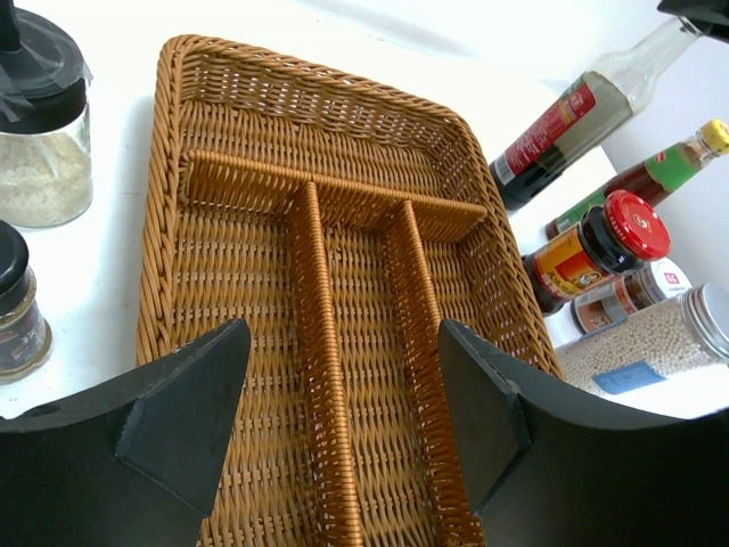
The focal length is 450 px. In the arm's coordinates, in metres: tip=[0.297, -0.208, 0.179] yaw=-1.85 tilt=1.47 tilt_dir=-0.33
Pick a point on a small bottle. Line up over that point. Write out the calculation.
Small bottle: pixel (621, 234)
Spot straight below the gripper: (230, 435)
Offset right in the image ~ 0.256 m
Offset up in the image ~ 0.152 m
Image right, in the arm's axes = (cos(yaw), sin(yaw)) = (cos(-1.85), sin(-1.85)) = (-0.276, -0.961)
Image up, in the arm's axes = (-sin(yaw), cos(yaw)) = (0.961, -0.276)
Move = offset right * image right + offset up * image up = 0.256 * (-0.276, -0.961) + 0.152 * (0.961, -0.276) = (0.075, -0.288) m
Goal = tip + move = (0.297, -0.208) + (0.075, -0.288) = (0.372, -0.496) m
Length of the move = sqrt(0.075**2 + (-0.288)**2) = 0.298 m
Lined up before the move (within 0.02 m)? 0.298 >= 0.02, so no
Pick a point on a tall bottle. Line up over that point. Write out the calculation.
Tall bottle: pixel (616, 88)
Spot straight below the gripper: (230, 435)
Offset right in the image ~ 0.259 m
Offset up in the image ~ 0.290 m
Image right, in the arm's axes = (cos(yaw), sin(yaw)) = (cos(-1.85), sin(-1.85)) = (-0.276, -0.961)
Image up, in the arm's axes = (-sin(yaw), cos(yaw)) = (0.961, -0.276)
Move = offset right * image right + offset up * image up = 0.259 * (-0.276, -0.961) + 0.290 * (0.961, -0.276) = (0.207, -0.329) m
Goal = tip + move = (0.297, -0.208) + (0.207, -0.329) = (0.504, -0.537) m
Length of the move = sqrt(0.207**2 + (-0.329)**2) = 0.389 m
Lined up before the move (within 0.02 m)? 0.389 >= 0.02, so no
